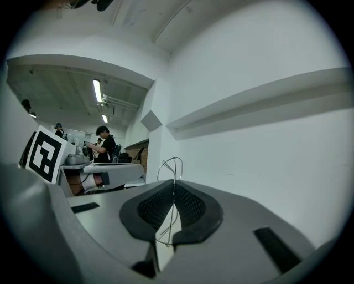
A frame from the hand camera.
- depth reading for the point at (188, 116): 66.0 cm
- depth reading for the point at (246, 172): 38.2 cm
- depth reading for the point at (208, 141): 63.0 cm
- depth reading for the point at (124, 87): 237.2 cm
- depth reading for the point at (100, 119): 416.4 cm
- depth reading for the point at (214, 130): 60.4 cm
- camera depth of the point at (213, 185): 53.1 cm
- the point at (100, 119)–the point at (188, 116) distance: 619.7 cm
